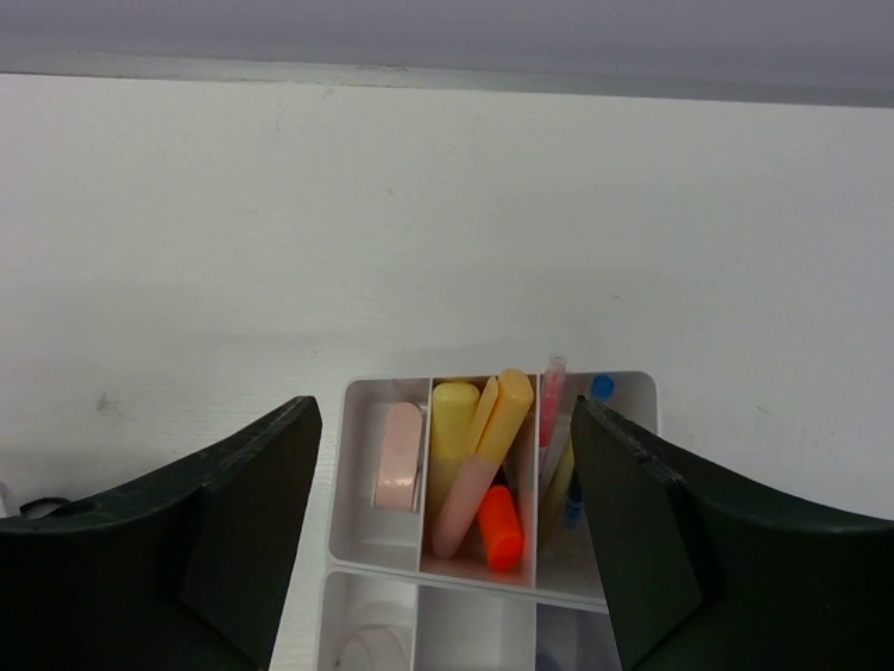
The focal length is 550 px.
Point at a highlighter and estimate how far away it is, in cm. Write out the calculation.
Location: (454, 399)
Edge pixels: (430, 451), (468, 454)
Size in the image = √((468 - 430)² + (454 - 451)²) = 38 px
True size ≈ 1.9 cm
Distance from the camera = focal length · true size / size in the image = 550 · 1.9 / 38 = 27.5 cm
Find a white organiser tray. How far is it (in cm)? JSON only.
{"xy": [461, 615], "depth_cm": 32.5}
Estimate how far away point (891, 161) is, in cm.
41.4
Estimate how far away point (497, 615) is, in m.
0.326
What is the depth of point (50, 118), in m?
0.420
